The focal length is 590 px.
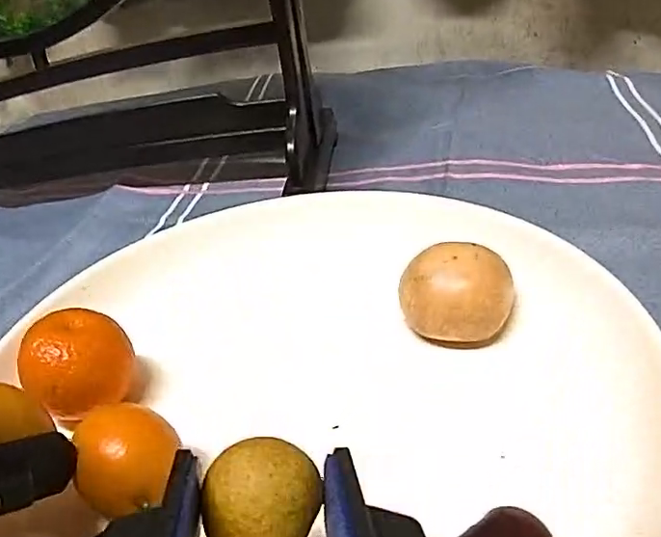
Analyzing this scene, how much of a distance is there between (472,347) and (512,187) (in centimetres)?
12.0

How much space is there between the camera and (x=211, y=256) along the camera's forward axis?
275 mm

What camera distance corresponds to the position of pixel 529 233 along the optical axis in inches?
9.31

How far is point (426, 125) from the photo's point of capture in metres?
0.394

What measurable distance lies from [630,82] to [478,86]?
0.125m

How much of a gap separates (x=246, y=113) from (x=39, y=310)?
182 millimetres

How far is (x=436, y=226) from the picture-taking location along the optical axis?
26.0 centimetres

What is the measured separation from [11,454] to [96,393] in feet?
0.232

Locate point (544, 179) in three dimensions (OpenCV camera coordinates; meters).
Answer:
(0.119, -0.050, 0.311)

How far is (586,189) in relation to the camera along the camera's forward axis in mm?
296

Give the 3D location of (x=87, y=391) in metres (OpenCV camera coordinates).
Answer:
(-0.087, 0.044, 0.197)

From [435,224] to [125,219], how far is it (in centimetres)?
20.9

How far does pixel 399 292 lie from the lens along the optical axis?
0.238 meters

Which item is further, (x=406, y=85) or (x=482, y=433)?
(x=406, y=85)

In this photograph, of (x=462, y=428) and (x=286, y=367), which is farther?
(x=286, y=367)

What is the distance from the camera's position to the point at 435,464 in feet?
0.606

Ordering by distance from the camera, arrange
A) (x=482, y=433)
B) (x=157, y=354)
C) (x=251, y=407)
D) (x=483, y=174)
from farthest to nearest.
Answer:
(x=483, y=174) > (x=157, y=354) > (x=251, y=407) > (x=482, y=433)

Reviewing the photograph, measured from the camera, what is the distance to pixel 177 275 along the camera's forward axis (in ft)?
0.883

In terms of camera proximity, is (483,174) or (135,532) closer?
(135,532)

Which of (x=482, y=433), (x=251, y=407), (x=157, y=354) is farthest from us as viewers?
(x=157, y=354)

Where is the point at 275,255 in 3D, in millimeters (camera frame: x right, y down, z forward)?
(-26, -6, 275)

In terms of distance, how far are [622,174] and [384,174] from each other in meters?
0.140

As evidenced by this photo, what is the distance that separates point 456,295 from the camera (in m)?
0.217
